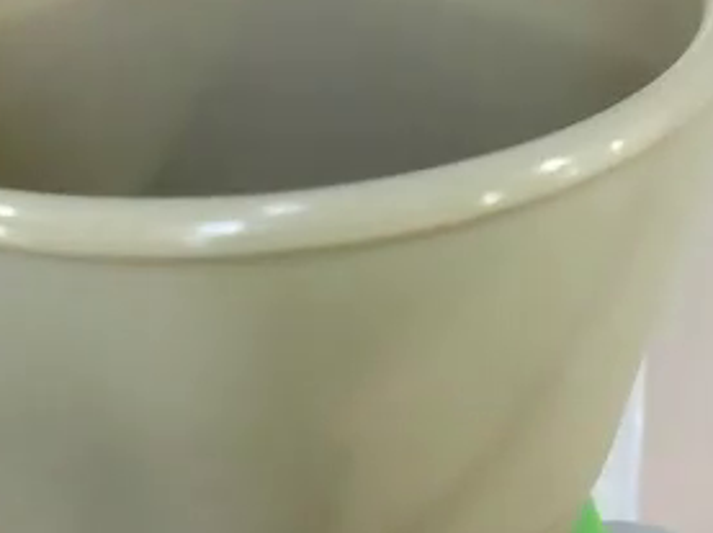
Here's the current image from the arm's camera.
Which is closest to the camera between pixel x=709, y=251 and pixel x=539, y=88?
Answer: Pixel x=539, y=88.
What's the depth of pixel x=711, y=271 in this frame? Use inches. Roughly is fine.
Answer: 15 inches.
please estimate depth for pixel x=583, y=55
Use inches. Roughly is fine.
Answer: 4 inches.
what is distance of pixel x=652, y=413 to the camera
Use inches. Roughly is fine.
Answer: 15 inches.
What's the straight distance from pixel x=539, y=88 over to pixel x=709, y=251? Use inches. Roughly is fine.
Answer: 12 inches.
